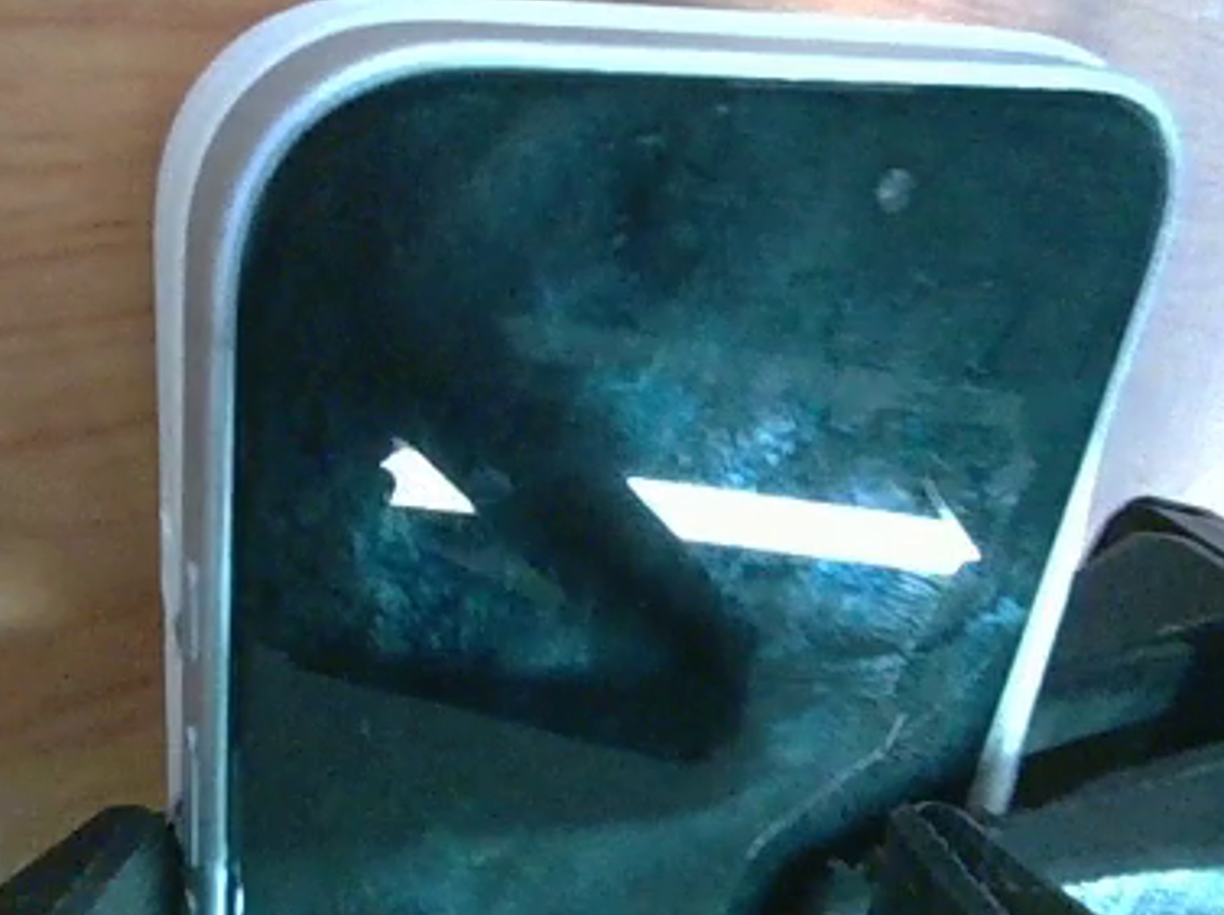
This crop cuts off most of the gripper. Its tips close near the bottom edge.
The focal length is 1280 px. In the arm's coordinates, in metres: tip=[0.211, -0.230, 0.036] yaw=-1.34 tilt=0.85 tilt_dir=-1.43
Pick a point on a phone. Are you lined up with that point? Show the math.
Phone: at (641, 368)
Going straight down, the gripper lands at: (506, 866)
Offset right in the image ≈ 0.012 m
Offset up in the image ≈ 0.038 m
Image right, in the arm's axes = (cos(yaw), sin(yaw)) = (cos(-1.34), sin(-1.34)) = (0.229, -0.973)
Image up, in the arm's axes = (-sin(yaw), cos(yaw)) = (0.973, 0.229)
Move = offset right × image right + offset up × image up = 0.012 × (0.229, -0.973) + 0.038 × (0.973, 0.229) = (0.040, -0.003) m
Target = tip + move = (0.211, -0.230) + (0.040, -0.003) = (0.251, -0.233) m
Distance to move = √(0.040² + (-0.003)²) = 0.040 m
Lined up (within 0.02 m)? 0.040 ≥ 0.02, so no
